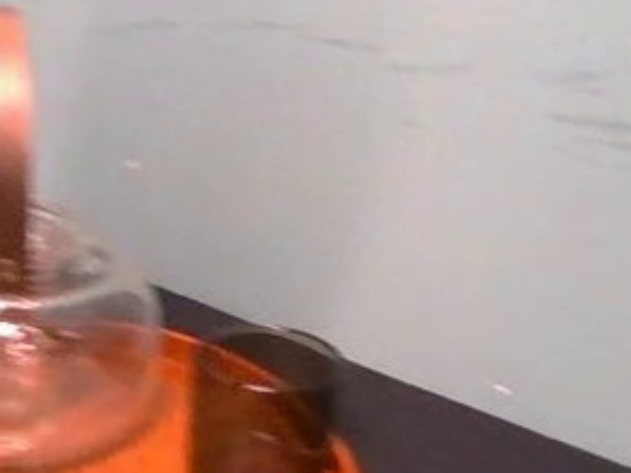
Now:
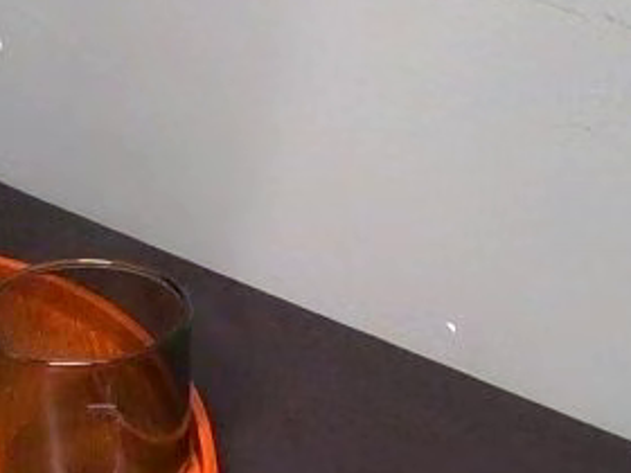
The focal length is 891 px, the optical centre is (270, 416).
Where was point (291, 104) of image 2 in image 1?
[382, 220]
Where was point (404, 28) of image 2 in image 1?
[474, 170]
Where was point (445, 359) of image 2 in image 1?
[496, 413]
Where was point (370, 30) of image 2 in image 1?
[448, 170]
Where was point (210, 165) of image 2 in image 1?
[311, 263]
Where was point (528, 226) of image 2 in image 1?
[564, 313]
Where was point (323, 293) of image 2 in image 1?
[399, 363]
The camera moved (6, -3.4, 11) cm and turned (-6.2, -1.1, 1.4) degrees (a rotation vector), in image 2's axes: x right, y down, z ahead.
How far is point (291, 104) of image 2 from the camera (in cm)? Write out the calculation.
In image 1: (382, 220)
Lens distortion: small
Without the rotation = (382, 220) rotated by (6.2, 1.1, -1.4) degrees = (397, 112)
Shift in x = 397 - 291 = 106 px
Pixels from centre = 397 - 270 = 127 px
Depth = (focal length * move right - pixels from centre * move ahead) / shift = (891 * 6 - 127 * 11) / 106 = (5346 - 1397) / 106 = 3949 / 106 = 37.3 cm
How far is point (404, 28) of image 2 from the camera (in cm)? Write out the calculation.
In image 1: (474, 170)
Lens distortion: small
Without the rotation = (474, 170) rotated by (6.2, 1.1, -1.4) degrees = (493, 56)
Shift in x = 493 - 404 = 89 px
Pixels from centre = 493 - 270 = 223 px
Depth = (focal length * move right - pixels from centre * move ahead) / shift = (891 * 6 - 223 * 11) / 89 = (5346 - 2453) / 89 = 2893 / 89 = 32.5 cm
